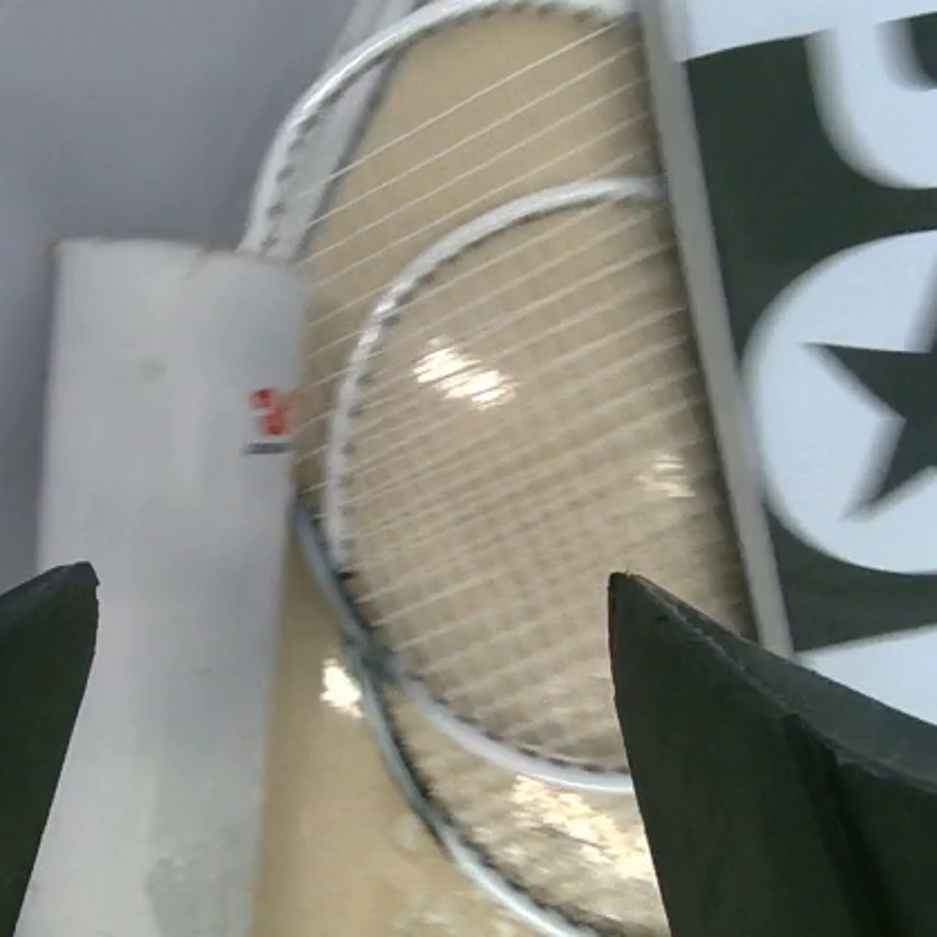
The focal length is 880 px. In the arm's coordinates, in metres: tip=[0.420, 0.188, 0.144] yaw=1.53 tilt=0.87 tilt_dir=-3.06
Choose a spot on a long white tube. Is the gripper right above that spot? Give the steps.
Long white tube: pixel (175, 338)
Spot straight below the gripper: (423, 536)
Error right in the image ≈ -0.051 m
Error up in the image ≈ 0.051 m
Image right, in the arm's axes = (cos(yaw), sin(yaw)) = (cos(1.53), sin(1.53)) = (0.041, 0.999)
Image up, in the arm's axes = (-sin(yaw), cos(yaw)) = (-0.999, 0.041)
Move = error right × image right + error up × image up = -0.051 × (0.041, 0.999) + 0.051 × (-0.999, 0.041) = (-0.053, -0.049) m
Goal = tip + move = (0.420, 0.188) + (-0.053, -0.049) = (0.367, 0.139) m
Distance to move = √((-0.053)² + (-0.049)²) = 0.072 m
Lined up (within 0.02 m)? 0.072 ≥ 0.02, so no
